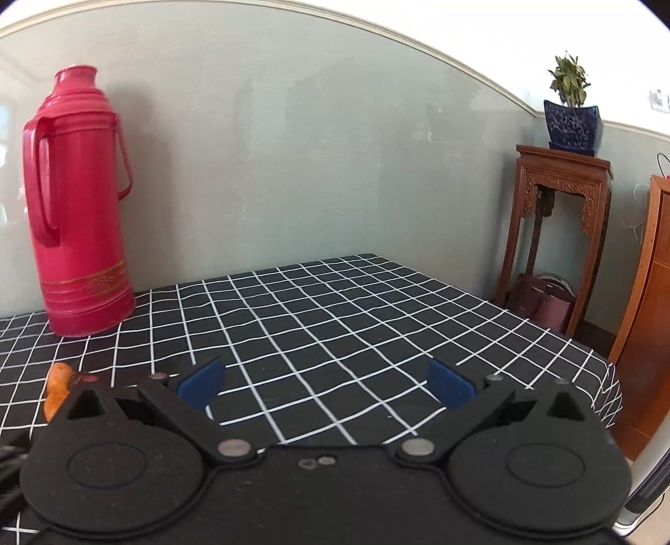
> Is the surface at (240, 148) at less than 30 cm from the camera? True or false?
false
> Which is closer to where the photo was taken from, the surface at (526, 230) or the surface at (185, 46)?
surface at (185, 46)
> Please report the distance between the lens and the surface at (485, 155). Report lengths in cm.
82.9
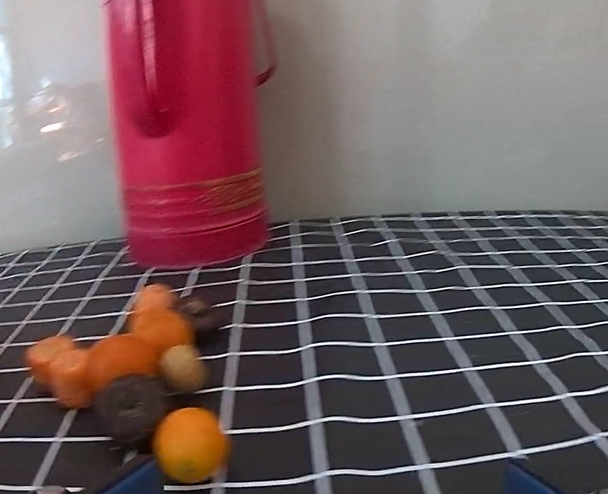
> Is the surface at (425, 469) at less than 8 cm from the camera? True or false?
false
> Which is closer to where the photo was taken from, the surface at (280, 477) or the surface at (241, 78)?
surface at (280, 477)
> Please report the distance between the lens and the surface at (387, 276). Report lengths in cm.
41.9
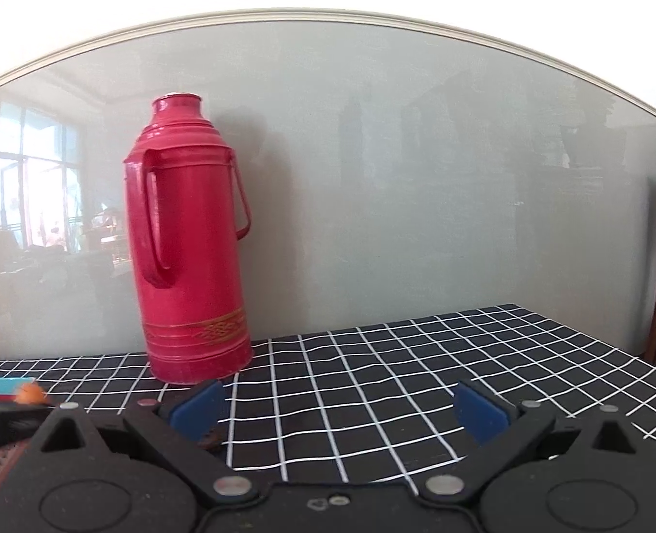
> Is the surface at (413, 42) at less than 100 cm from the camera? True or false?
true
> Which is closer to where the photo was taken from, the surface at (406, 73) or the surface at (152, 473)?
surface at (152, 473)
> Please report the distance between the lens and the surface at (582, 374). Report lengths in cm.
33.6
